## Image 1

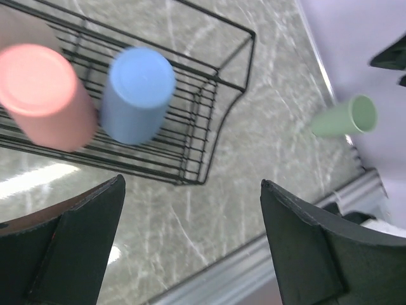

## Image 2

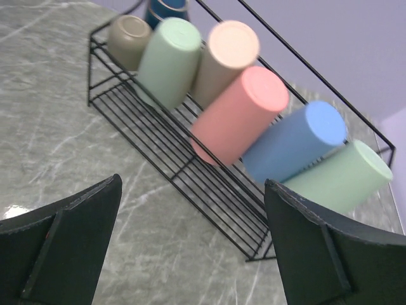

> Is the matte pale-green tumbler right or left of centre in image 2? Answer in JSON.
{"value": "right"}
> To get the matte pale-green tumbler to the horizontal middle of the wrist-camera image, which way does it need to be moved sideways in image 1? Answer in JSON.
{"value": "left"}
